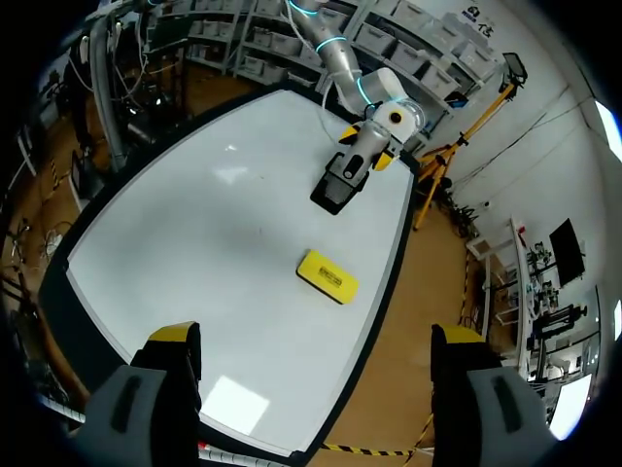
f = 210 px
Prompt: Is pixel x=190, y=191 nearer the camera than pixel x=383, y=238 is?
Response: Yes

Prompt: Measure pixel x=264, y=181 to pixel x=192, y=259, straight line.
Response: 21.8 centimetres

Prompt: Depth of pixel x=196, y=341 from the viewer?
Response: 7.5 centimetres

